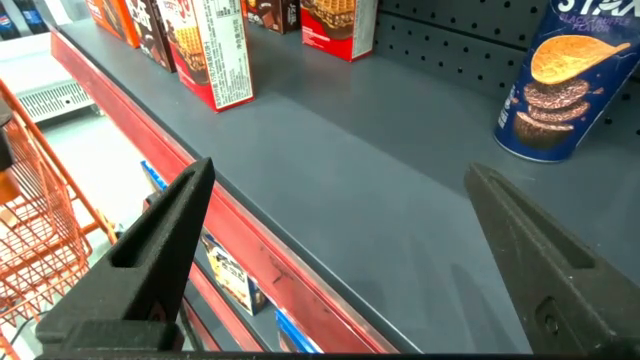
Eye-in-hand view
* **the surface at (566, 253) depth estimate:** 3.4 inches
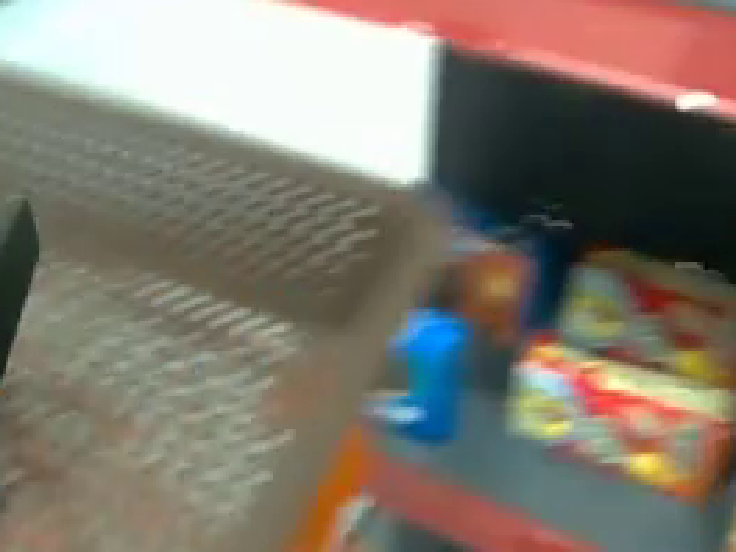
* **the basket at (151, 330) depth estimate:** 16.7 inches
